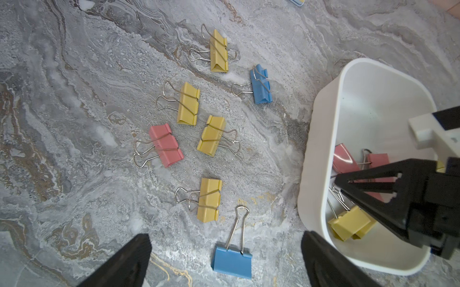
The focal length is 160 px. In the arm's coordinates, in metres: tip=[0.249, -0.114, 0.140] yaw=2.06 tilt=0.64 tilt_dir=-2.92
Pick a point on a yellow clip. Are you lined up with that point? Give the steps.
Yellow clip: pixel (211, 185)
Where the gripper would land if lowered straight down: (209, 203)
Error right in the image ≈ 0.002 m
Error up in the image ≈ 0.019 m
Image right, in the arm's axes = (cos(yaw), sin(yaw)) = (cos(2.06), sin(2.06)) = (-0.470, 0.883)
Image up, in the arm's axes = (-sin(yaw), cos(yaw)) = (-0.883, -0.470)
Move = error right × image right + error up × image up = 0.002 × (-0.470, 0.883) + 0.019 × (-0.883, -0.470) = (-0.018, -0.007) m
Goal = tip + move = (0.249, -0.114) + (-0.018, -0.007) = (0.231, -0.121) m
Length of the move = √((-0.018)² + (-0.007)²) = 0.019 m
Lined up (within 0.02 m)? 0.019 < 0.02, so yes
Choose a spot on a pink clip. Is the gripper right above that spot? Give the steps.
Pink clip: pixel (165, 141)
Where the gripper would land if lowered straight down: (209, 203)
Error right in the image ≈ -0.056 m
Error up in the image ≈ 0.072 m
Image right, in the arm's axes = (cos(yaw), sin(yaw)) = (cos(2.06), sin(2.06)) = (-0.470, 0.883)
Image up, in the arm's axes = (-sin(yaw), cos(yaw)) = (-0.883, -0.470)
Move = error right × image right + error up × image up = -0.056 × (-0.470, 0.883) + 0.072 × (-0.883, -0.470) = (-0.037, -0.083) m
Goal = tip + move = (0.249, -0.114) + (-0.037, -0.083) = (0.212, -0.197) m
Length of the move = √((-0.037)² + (-0.083)²) = 0.091 m
Lined up (within 0.02 m)? 0.091 ≥ 0.02, so no
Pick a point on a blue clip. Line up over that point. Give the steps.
Blue clip: pixel (230, 262)
Where the gripper would land if lowered straight down: (209, 203)
Error right in the image ≈ 0.029 m
Error up in the image ≈ -0.072 m
Image right, in the arm's axes = (cos(yaw), sin(yaw)) = (cos(2.06), sin(2.06)) = (-0.470, 0.883)
Image up, in the arm's axes = (-sin(yaw), cos(yaw)) = (-0.883, -0.470)
Move = error right × image right + error up × image up = 0.029 × (-0.470, 0.883) + (-0.072) × (-0.883, -0.470) = (0.050, 0.059) m
Goal = tip + move = (0.249, -0.114) + (0.050, 0.059) = (0.299, -0.055) m
Length of the move = √(0.050² + 0.059²) = 0.077 m
Lined up already (within 0.02 m)? 0.077 ≥ 0.02, so no
